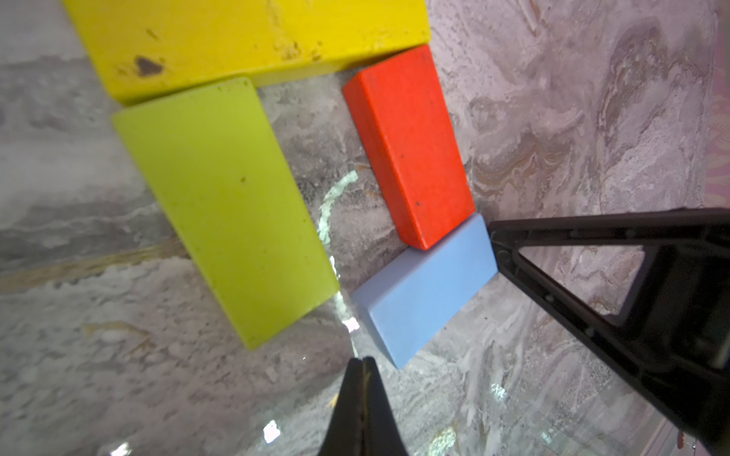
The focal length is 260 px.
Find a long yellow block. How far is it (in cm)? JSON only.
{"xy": [161, 46], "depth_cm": 5.4}
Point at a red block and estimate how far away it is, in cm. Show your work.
Pixel: (394, 95)
Opposite edges: (382, 61), (448, 232)
Apparent span = √((448 - 382)² + (232 - 61)²) = 183 px
Actual span ≈ 5.9 cm
Distance = focal length · actual span / apparent span = 260 · 5.9 / 183 = 8.4 cm
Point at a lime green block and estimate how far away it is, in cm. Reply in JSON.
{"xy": [199, 138], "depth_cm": 5.9}
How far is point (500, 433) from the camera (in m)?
0.15
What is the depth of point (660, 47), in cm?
19.9
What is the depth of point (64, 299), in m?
0.06
